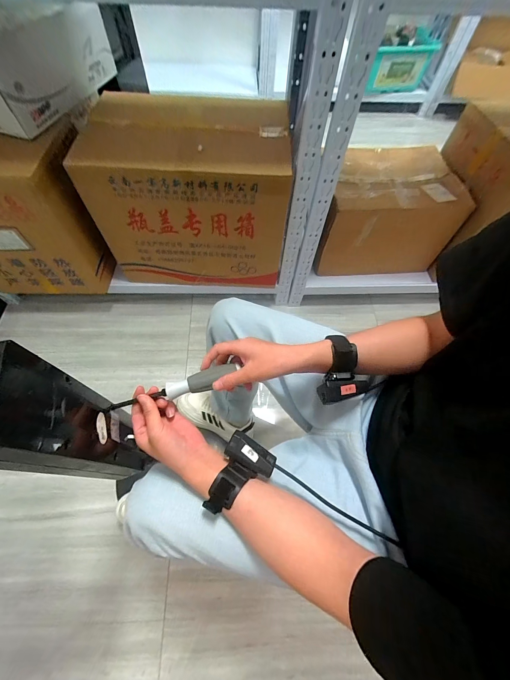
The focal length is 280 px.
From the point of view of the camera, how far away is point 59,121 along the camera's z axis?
856 millimetres

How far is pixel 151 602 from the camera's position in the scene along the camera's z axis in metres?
0.777

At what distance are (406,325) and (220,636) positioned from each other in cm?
92.1

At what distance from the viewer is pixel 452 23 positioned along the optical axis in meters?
1.334

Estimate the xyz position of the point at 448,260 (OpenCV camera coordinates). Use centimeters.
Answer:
(23.6, -9.7, 34.3)

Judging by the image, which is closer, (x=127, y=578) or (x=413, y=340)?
(x=413, y=340)

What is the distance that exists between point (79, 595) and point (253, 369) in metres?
0.908

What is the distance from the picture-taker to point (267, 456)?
382 mm

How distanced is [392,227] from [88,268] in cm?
108.9

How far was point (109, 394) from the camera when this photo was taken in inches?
43.25

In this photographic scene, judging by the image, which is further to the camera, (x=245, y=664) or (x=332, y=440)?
(x=245, y=664)

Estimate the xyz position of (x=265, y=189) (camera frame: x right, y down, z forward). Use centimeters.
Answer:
(2.8, -40.5, 76.1)

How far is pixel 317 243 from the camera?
0.937 metres

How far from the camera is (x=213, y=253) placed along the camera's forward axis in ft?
3.324

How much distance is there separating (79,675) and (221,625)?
368 millimetres

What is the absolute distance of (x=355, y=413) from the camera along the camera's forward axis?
43.0 centimetres

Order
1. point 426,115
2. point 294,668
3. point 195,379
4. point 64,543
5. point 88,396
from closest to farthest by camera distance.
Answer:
point 88,396 → point 195,379 → point 294,668 → point 64,543 → point 426,115

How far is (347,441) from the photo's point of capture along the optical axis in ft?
1.383

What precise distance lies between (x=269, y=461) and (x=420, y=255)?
1095 mm

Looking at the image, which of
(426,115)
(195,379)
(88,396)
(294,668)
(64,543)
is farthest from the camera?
(426,115)

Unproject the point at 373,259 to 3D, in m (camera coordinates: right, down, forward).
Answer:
(0.465, -0.314, 1.103)

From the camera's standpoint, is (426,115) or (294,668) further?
(426,115)

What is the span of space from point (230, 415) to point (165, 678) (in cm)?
64.9
